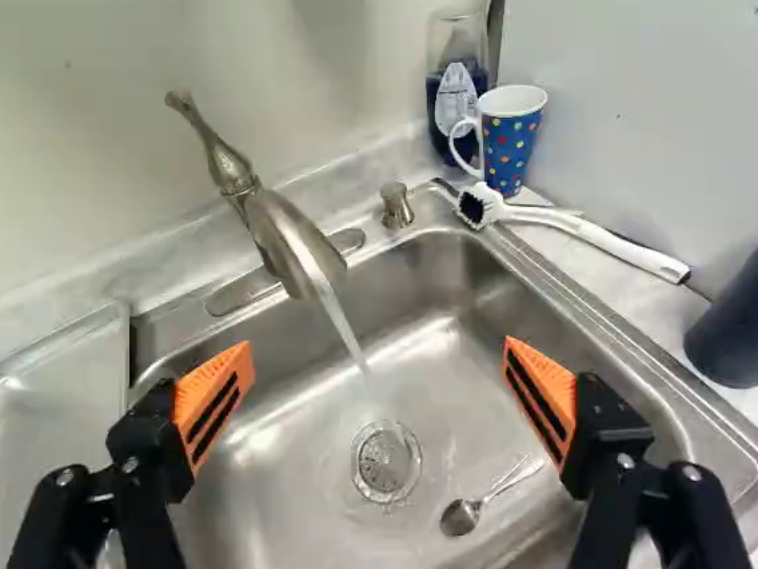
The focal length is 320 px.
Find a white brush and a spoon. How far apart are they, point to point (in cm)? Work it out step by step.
White brush: pixel (589, 233), depth ≈ 41.9 cm
Spoon: pixel (462, 516), depth ≈ 43.6 cm
Gap across the image ≈ 42.0 cm
Depth gap = 43.6 − 41.9 = 1.7 cm
Straight-line distance = √(gap across the image² + depth gap²) = √(42.0² + 1.7²) = 42.0 cm
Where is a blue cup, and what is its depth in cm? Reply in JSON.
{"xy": [509, 140], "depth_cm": 43.1}
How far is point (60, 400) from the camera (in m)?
0.424
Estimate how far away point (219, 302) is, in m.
0.473
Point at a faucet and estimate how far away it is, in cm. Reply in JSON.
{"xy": [284, 238], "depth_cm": 24.2}
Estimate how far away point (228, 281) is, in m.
0.498
